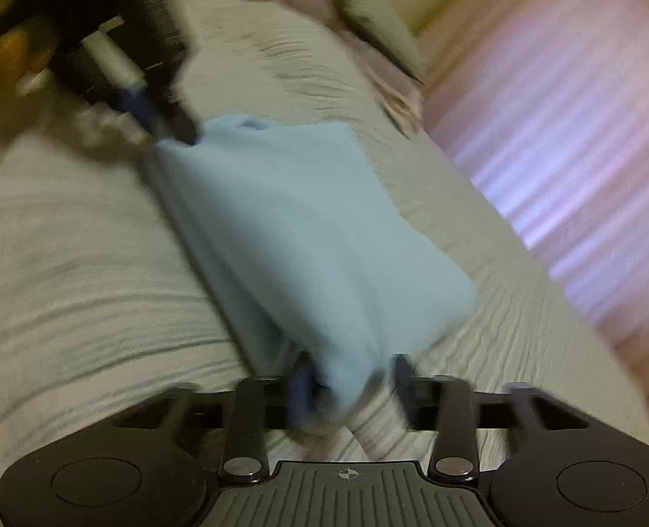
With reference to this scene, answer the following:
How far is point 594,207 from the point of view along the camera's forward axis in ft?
4.09

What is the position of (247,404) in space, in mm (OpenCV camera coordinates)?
(-19, 34, 80)

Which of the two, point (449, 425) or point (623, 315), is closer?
point (449, 425)

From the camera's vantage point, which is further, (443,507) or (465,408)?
(465,408)

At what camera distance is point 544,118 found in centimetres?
130.6

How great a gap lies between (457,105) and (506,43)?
0.44 meters

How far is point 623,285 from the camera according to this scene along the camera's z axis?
3.912ft

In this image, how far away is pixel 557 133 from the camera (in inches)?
50.60

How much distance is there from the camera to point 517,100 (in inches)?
53.65

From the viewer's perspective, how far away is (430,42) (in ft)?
5.16

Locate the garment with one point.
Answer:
(310, 227)

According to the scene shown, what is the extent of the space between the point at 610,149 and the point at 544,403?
67.83 inches

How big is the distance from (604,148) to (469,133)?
2.178 ft

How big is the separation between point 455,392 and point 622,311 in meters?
1.71

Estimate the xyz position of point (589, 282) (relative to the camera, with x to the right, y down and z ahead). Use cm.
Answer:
(117.6, 7.2, 127.9)

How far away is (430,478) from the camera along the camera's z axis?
2.11 inches

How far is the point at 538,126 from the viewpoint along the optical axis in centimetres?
132.9

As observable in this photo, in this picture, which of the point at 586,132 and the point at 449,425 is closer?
the point at 449,425
